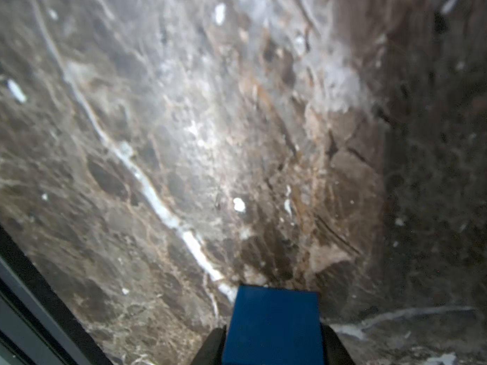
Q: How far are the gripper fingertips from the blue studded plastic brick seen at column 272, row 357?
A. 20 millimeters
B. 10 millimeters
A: A
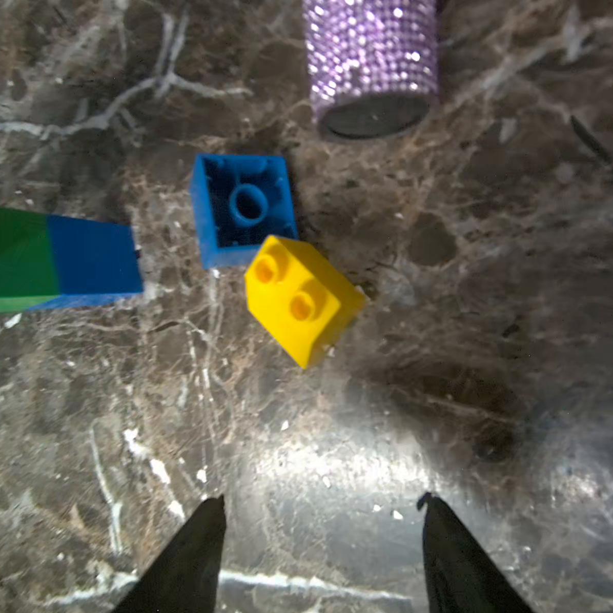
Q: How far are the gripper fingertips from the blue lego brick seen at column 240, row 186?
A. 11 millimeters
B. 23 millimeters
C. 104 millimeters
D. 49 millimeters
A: C
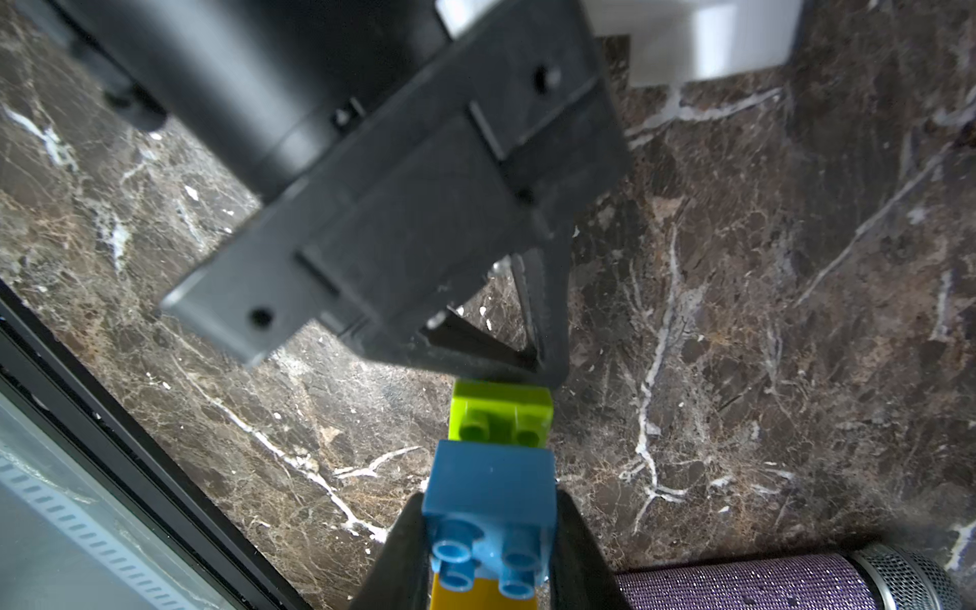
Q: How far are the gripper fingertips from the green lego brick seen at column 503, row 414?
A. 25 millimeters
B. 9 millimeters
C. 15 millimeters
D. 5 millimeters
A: A
